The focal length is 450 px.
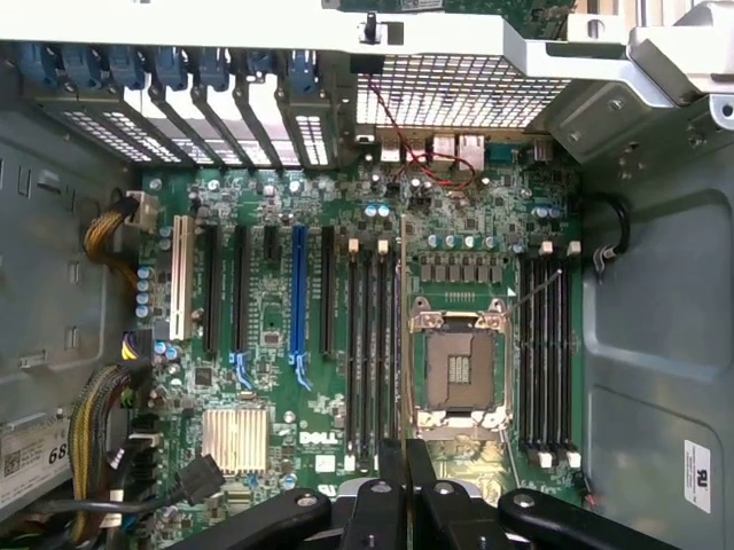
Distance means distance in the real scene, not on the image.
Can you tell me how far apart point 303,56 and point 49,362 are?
0.21m

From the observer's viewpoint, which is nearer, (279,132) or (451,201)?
(279,132)

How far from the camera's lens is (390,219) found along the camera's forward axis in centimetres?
33.1

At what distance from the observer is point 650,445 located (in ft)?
0.84

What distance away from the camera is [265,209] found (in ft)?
1.08

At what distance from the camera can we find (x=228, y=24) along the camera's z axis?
17.8cm

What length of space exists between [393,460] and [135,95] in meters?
0.21

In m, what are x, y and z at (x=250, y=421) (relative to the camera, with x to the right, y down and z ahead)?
(-0.081, 0.099, 0.316)

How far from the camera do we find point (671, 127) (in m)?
0.22

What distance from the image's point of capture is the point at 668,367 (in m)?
0.24

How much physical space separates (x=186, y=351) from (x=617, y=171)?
0.32m

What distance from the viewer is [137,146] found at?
285 mm

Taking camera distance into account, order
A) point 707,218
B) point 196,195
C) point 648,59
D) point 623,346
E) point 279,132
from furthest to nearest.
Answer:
point 196,195, point 623,346, point 279,132, point 707,218, point 648,59

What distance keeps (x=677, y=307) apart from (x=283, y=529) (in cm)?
24.2

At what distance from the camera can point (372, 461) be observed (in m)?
0.32

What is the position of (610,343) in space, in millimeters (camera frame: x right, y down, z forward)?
(165, 43, 303)

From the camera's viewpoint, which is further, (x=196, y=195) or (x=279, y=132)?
(x=196, y=195)

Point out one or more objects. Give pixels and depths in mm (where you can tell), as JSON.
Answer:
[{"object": "ram", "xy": [401, 332]}, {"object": "processor socket", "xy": [460, 367], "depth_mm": 326}]
